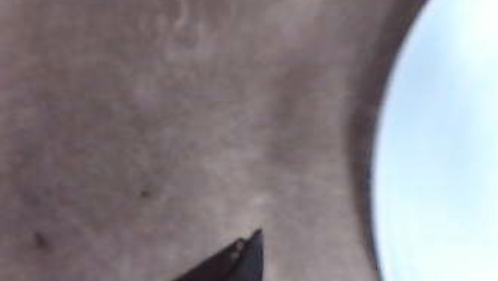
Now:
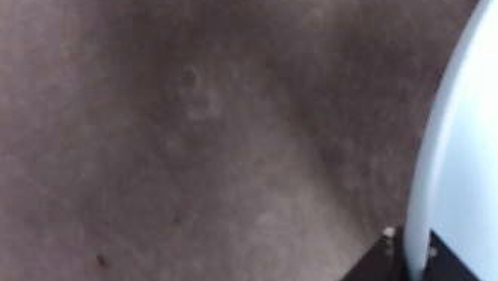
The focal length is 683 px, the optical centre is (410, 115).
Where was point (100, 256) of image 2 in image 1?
[39, 233]
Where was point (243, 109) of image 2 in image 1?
[241, 54]
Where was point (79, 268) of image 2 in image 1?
[10, 248]
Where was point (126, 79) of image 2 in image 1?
out of view
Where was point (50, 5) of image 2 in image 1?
out of view
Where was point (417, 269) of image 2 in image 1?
on the gripper
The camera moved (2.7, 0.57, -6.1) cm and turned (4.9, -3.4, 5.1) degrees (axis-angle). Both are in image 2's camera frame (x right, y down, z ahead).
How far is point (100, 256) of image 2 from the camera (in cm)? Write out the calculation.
Same point in image 1: (39, 233)
Lens distortion: small
With the camera's turn undone = (39, 233) rotated by (-4.9, 3.4, -5.1) degrees = (97, 320)
Shift in y = 320 - 256 = 64 px
Pixels from centre = 320 - 115 = 205 px
Depth = (focal length * move down - pixels from centre * move ahead) / shift = (683 * 0.57 - 205 * (-6.1)) / 64 = (389.31 - (-1250.5)) / 64 = 1639.81 / 64 = 25.6 cm
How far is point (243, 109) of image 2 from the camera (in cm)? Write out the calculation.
Same point in image 1: (241, 54)
Lens distortion: small
With the camera's turn undone = (241, 54) rotated by (-4.9, 3.4, -5.1) degrees = (282, 126)
Shift in x = 282 - 243 = 39 px
Pixels from centre = 282 - 410 = -128 px
Depth = (focal length * move right - pixels from centre * move ahead) / shift = (683 * 2.7 - (-128) * (-6.1)) / 39 = (1844.1 - 780.8) / 39 = 1063.3 / 39 = 27.3 cm
